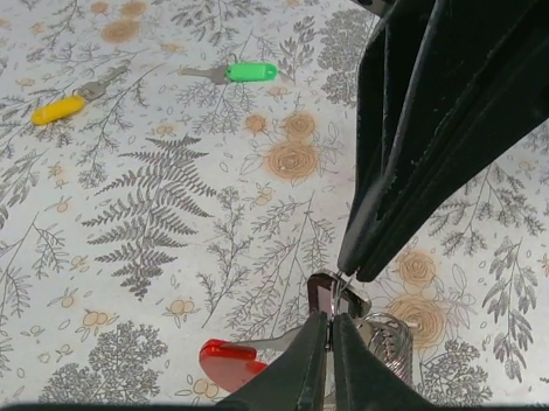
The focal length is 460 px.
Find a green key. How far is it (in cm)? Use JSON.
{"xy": [238, 71], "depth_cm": 43.2}
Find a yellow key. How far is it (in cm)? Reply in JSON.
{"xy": [70, 105], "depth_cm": 41.0}
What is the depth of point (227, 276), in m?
0.33
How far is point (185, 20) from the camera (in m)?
0.48
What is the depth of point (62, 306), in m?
0.32
